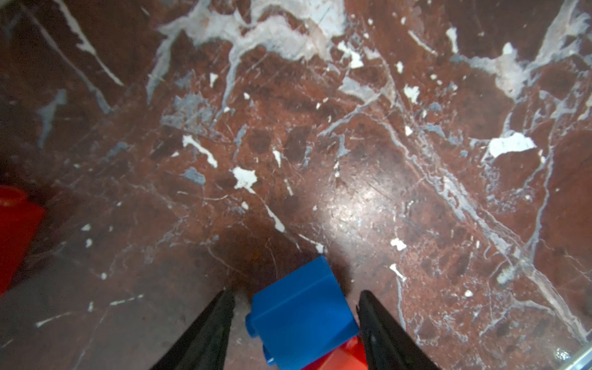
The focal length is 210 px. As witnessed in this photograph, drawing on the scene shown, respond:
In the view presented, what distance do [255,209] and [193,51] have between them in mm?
63

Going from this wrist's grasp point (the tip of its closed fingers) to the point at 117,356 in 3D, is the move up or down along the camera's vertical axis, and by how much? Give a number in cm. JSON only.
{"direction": "down", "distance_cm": 2.3}

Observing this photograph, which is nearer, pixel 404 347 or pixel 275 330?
pixel 404 347

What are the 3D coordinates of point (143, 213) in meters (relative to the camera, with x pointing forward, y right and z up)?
(0.086, -0.063, -0.012)

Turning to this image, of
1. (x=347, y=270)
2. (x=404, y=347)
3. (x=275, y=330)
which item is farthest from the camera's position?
(x=347, y=270)

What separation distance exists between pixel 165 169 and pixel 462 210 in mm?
143

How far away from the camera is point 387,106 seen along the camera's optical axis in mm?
93

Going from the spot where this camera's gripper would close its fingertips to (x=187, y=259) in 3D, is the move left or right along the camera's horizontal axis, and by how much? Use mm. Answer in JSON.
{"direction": "left", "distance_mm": 47}

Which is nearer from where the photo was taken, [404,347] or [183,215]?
[404,347]

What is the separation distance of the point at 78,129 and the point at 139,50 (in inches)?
1.43

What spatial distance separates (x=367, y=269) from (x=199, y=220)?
84 millimetres

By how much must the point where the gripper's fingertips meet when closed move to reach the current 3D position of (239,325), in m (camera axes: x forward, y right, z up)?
(0.007, -0.026, -0.013)

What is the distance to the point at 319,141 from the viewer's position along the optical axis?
0.092 meters

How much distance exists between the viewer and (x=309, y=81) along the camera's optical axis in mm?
87

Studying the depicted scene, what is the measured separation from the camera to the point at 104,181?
0.082 metres

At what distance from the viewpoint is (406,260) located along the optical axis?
4.26 inches

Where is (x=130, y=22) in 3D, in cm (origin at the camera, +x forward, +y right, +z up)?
(7.5, -5.9, 5.4)

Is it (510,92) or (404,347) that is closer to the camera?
(404,347)

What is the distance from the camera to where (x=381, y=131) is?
0.311 feet

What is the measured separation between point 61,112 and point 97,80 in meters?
0.017

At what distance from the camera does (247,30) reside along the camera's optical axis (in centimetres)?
8.0

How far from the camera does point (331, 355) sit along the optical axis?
9.4 cm

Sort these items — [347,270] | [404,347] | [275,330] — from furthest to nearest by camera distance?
[347,270] → [275,330] → [404,347]

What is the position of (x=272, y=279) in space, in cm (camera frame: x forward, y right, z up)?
(9.9, -1.1, -4.3)

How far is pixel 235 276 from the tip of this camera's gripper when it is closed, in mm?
29

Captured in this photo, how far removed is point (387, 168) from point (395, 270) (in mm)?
51

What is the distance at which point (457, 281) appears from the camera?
0.115 meters
